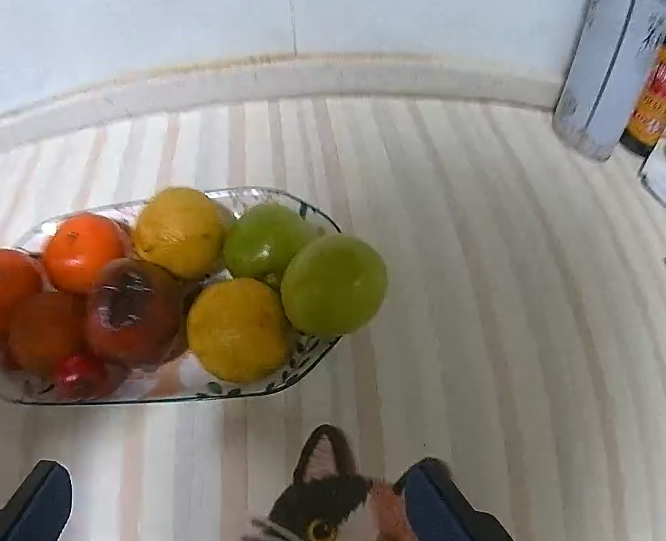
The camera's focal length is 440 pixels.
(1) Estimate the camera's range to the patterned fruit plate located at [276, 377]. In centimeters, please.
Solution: approx. 24.5 centimeters
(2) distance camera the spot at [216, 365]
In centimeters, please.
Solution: approx. 22.4 centimeters
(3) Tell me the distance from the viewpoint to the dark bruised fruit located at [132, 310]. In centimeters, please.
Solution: approx. 21.5 centimeters
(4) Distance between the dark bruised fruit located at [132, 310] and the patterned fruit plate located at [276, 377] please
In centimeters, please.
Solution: approx. 8.9 centimeters
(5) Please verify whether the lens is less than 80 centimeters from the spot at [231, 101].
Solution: yes
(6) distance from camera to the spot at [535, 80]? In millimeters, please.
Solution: approx. 431 millimeters
